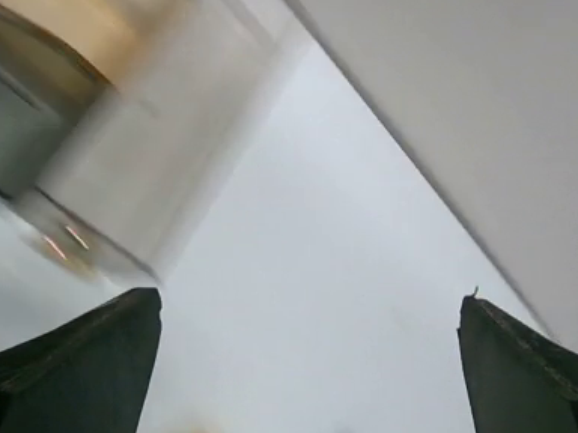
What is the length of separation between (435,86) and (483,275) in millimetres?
304

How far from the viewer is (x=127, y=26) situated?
37.3 centimetres

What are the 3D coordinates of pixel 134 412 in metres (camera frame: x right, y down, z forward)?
(-0.035, 0.045, 0.136)

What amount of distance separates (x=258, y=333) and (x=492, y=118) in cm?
27.9

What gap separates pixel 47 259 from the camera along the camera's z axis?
367 mm

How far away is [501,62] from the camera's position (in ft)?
1.516

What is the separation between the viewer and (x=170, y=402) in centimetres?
41.8

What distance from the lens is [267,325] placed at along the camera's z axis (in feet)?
1.585

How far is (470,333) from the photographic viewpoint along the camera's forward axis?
0.133 metres

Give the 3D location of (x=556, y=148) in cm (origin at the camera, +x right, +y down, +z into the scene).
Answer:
(23.9, -6.1, 51.5)

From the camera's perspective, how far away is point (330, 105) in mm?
548

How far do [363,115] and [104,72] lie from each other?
0.292m

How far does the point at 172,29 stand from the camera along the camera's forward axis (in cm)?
43.6

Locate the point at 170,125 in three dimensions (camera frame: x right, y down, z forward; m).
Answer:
(-0.084, -0.065, 0.432)

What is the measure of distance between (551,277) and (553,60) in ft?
1.168

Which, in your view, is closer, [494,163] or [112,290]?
[112,290]

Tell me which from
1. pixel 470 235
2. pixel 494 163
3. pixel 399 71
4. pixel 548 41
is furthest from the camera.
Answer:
pixel 470 235

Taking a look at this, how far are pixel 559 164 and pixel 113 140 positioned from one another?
38.8cm

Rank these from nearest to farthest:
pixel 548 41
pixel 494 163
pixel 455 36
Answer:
pixel 548 41 → pixel 455 36 → pixel 494 163

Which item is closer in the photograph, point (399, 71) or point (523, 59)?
point (523, 59)

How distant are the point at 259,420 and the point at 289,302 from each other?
98 millimetres

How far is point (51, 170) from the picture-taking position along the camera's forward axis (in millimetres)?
322

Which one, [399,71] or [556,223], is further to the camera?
[556,223]
